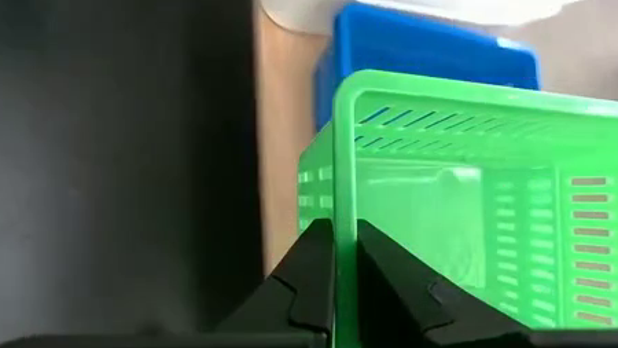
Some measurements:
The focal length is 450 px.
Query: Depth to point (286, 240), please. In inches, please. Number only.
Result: 11
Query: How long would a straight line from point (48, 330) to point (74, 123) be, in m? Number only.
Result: 0.16
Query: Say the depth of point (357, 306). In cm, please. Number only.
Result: 9
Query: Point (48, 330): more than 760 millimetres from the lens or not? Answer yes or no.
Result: no
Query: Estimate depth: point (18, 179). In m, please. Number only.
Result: 0.34
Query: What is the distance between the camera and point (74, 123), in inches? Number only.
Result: 14
